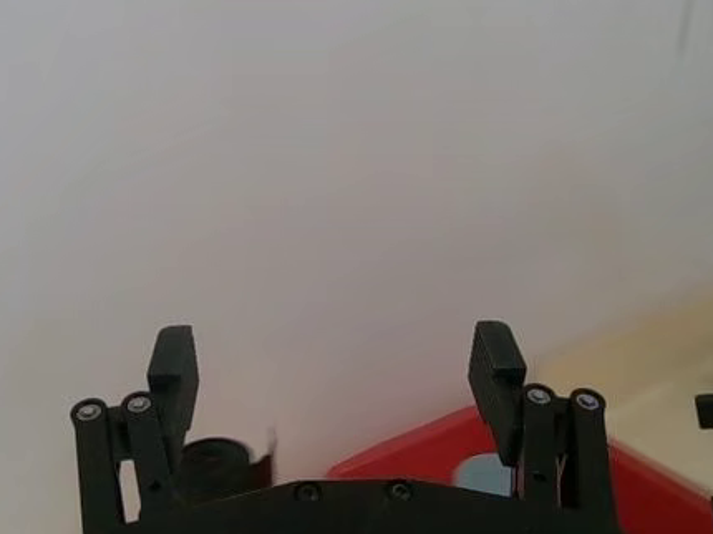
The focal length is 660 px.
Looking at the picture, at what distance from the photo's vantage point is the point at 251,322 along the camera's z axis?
1.425ft

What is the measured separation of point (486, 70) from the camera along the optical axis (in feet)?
1.62

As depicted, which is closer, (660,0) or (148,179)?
(148,179)

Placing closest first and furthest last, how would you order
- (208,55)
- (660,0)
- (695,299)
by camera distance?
(208,55)
(660,0)
(695,299)

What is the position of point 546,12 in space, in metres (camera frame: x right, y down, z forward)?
(0.147, -0.198, 0.510)

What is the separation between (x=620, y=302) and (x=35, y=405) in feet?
1.77

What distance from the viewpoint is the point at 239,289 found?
0.42 metres

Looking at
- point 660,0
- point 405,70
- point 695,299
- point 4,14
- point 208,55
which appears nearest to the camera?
point 4,14

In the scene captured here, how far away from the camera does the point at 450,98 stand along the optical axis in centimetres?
48.2

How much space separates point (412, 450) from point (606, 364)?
9.57 inches

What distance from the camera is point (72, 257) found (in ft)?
1.17

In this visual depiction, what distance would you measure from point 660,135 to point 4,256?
1.868 feet

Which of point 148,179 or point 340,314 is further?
point 340,314

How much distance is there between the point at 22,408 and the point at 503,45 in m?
0.41

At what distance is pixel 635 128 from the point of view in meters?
0.61

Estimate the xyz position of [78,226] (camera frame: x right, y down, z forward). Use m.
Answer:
(-0.154, -0.023, 0.356)

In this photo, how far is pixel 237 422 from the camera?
0.45m

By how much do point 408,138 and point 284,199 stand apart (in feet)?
0.35

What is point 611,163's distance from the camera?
1.978 ft

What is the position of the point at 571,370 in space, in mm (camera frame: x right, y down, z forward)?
(189, 92, 585)

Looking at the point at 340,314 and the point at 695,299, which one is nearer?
the point at 340,314

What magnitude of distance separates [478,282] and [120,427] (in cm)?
43.1

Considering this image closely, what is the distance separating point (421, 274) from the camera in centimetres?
51.1
